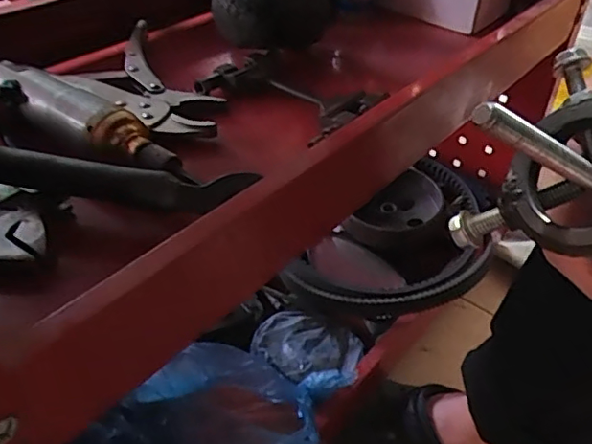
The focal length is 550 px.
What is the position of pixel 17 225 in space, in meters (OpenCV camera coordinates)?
(-0.151, 0.002, 0.300)

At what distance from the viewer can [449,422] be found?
519mm

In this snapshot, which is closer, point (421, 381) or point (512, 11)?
point (512, 11)

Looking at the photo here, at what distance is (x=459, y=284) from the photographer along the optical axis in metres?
0.580

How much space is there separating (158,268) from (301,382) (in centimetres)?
33.1

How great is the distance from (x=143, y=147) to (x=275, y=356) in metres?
0.281

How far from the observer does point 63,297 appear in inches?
12.25

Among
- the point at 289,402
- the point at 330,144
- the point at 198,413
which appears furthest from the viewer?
the point at 289,402

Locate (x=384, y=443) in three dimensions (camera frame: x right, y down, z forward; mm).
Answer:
(88, 220, 550)

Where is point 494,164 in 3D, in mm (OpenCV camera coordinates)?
(266, -77, 740)

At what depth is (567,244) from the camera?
0.167 meters

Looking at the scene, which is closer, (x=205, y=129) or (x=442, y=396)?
(x=205, y=129)

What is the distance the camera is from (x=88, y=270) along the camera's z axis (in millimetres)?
316

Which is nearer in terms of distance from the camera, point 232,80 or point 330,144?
point 330,144

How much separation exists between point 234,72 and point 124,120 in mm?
128

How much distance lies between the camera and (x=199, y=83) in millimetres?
434

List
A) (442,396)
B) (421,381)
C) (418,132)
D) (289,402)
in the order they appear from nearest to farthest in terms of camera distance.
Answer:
(418,132), (289,402), (442,396), (421,381)

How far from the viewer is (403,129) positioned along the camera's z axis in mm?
352

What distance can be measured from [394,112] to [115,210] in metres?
0.176

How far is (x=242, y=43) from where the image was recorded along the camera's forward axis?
46.4 centimetres

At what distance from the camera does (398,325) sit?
582mm

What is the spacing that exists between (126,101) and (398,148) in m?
0.201

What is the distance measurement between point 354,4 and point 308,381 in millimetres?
374
